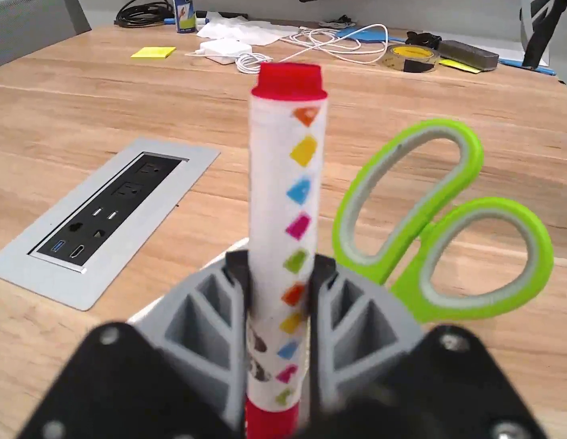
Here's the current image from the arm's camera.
I need the actual distance from point (289,294) to point (133,48), not the on-screen one. -> ~35.5 inches
Please estimate how far point (158,232) lies from point (447,48). -> ~28.2 inches
Distance between point (547,403) and point (283,290) please -> ~9.2 inches
am i right that point (2,296) is further from camera than point (289,294)
Answer yes or no. -> Yes
Estimate the distance from the camera to point (447,48). -> ~30.0 inches
